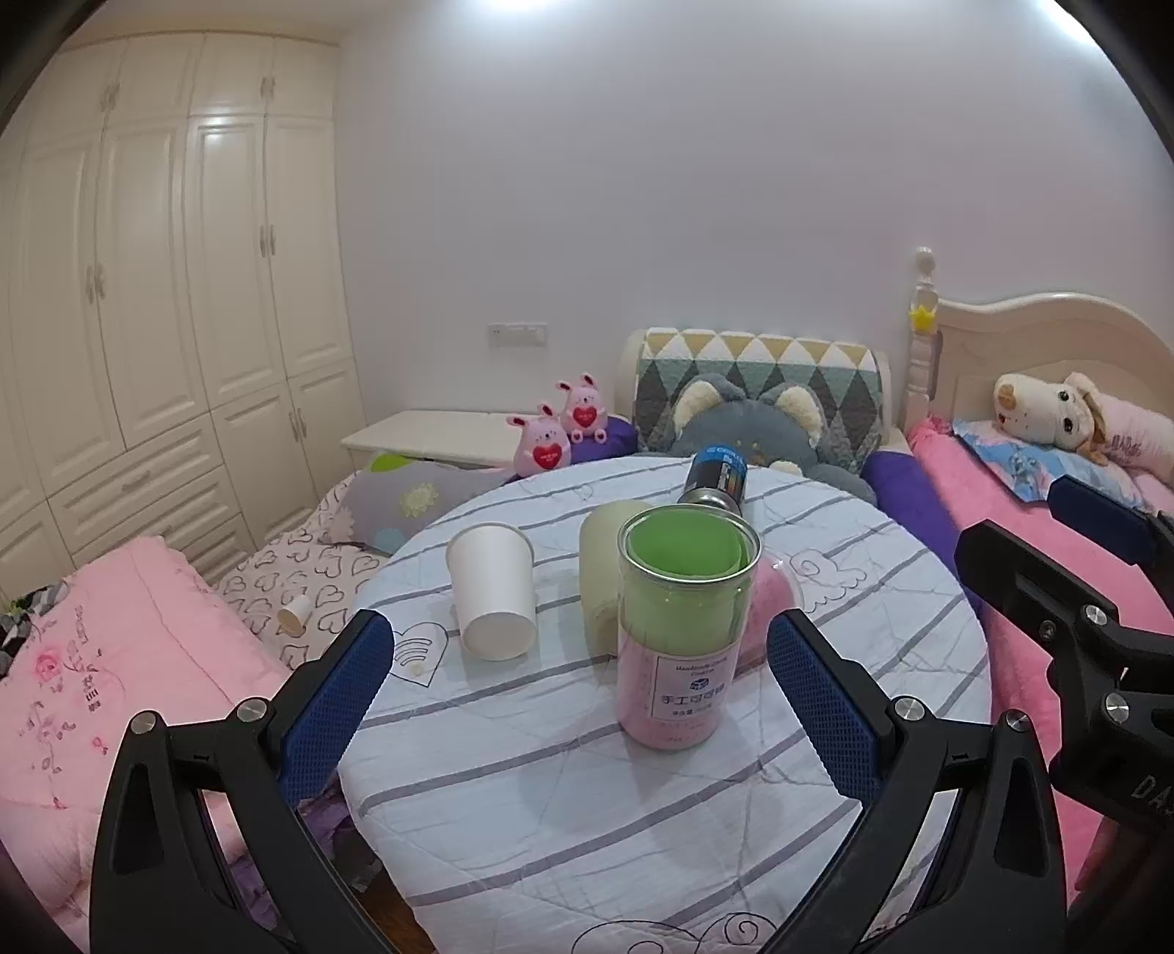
more remote of the table @ (588, 808) and the cup @ (492, 591)	cup
depth reading for the jar @ (684, 632) (centimeters)	19.2
camera range to the can @ (716, 478) (centimeters)	42.5
the cup @ (492, 591) est. width (centimeters)	6.0
